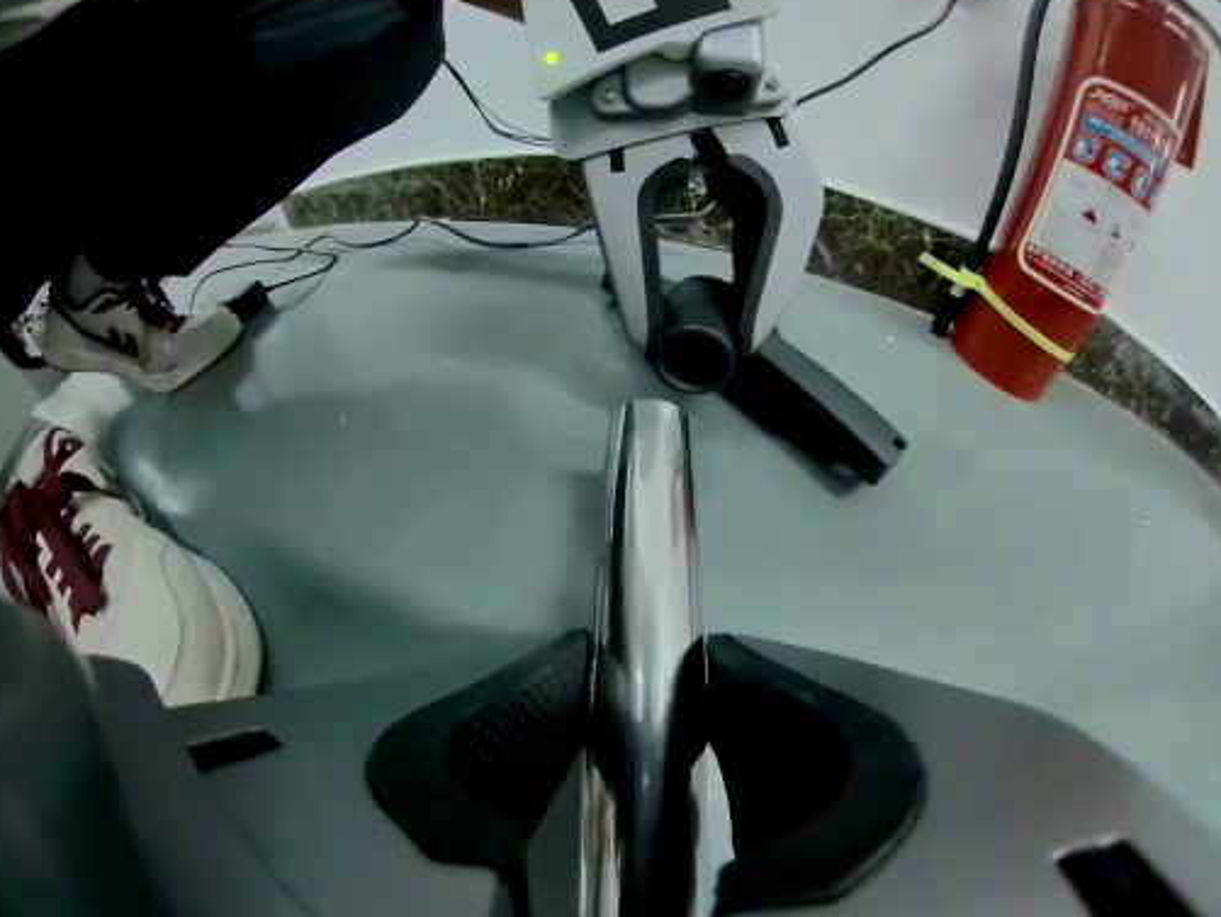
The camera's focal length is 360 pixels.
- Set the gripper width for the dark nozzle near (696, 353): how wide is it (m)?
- roughly 0.034 meters
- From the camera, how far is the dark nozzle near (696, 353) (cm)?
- roughly 17.5 centimeters
